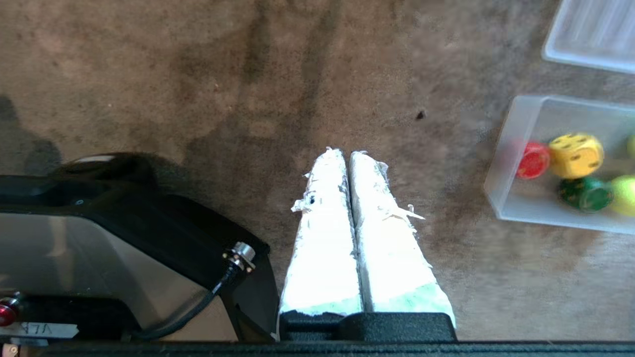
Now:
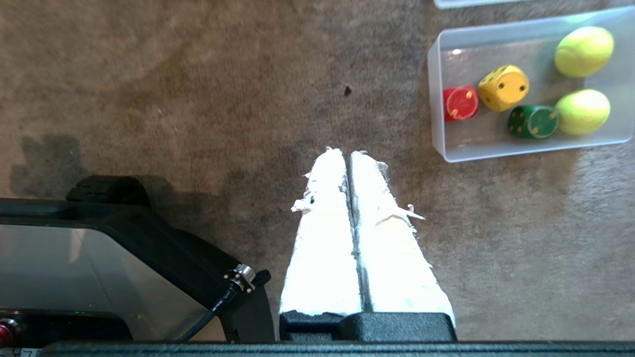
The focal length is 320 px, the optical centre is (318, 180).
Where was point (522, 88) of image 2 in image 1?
[592, 165]
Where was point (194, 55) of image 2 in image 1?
[269, 34]
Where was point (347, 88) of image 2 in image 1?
[421, 112]
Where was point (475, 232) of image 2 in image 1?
[489, 268]
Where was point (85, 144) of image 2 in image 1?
[126, 99]
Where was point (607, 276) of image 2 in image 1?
[582, 325]
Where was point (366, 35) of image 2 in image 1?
[459, 64]
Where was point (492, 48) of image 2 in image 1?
[577, 111]
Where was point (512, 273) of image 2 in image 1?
[506, 307]
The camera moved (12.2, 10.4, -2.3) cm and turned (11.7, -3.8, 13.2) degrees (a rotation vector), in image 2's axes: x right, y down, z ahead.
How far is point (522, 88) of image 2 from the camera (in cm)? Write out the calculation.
Same point in image 1: (592, 165)
Lens distortion: small
Without the rotation = (592, 165) rotated by (-11.7, 3.8, -13.2) degrees = (624, 163)
Shift in x = 624 - 522 = 102 px
Pixels from centre = 624 - 318 = 306 px
Depth = (focal length * move right - pixels from centre * move ahead) / shift = (320 * 12.2 - 306 * (-2.3)) / 102 = (3904 - (-703.8)) / 102 = 4607.8 / 102 = 45.2 cm
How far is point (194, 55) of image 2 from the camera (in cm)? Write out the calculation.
Same point in image 1: (269, 34)
Lens distortion: small
Without the rotation = (269, 34) rotated by (-11.7, 3.8, -13.2) degrees = (270, 119)
Shift in x = 270 - 194 = 76 px
Pixels from centre = 270 - 318 = -48 px
Depth = (focal length * move right - pixels from centre * move ahead) / shift = (320 * 12.2 - (-48) * (-2.3)) / 76 = (3904 - 110.4) / 76 = 3793.6 / 76 = 49.9 cm
